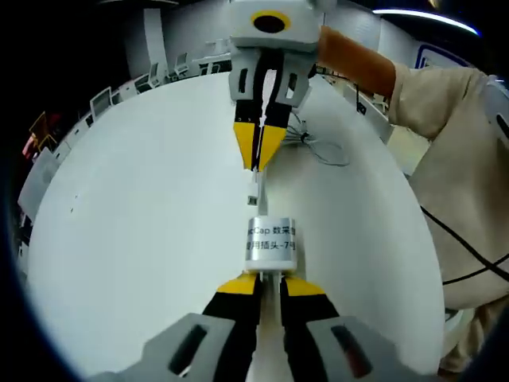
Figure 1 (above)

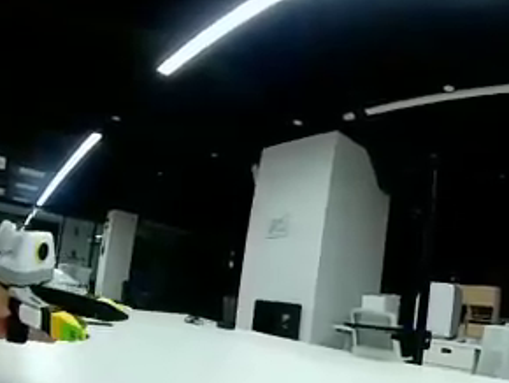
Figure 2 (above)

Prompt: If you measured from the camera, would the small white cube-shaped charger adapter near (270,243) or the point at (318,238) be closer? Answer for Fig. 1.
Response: the small white cube-shaped charger adapter near (270,243)

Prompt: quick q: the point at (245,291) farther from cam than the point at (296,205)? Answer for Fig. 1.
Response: no

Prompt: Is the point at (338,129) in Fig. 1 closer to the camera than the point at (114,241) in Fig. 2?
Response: yes

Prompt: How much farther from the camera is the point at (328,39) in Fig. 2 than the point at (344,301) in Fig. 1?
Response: 237.0 centimetres

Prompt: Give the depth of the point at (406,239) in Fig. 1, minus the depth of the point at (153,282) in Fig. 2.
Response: -501.5 centimetres

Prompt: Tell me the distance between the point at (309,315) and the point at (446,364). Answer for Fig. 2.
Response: approx. 124.1 centimetres

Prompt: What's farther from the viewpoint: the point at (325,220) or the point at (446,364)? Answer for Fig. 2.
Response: the point at (325,220)

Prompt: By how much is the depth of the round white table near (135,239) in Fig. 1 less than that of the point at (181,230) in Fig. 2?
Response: 498.3 centimetres

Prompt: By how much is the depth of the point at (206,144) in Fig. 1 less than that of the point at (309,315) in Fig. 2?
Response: 270.8 centimetres

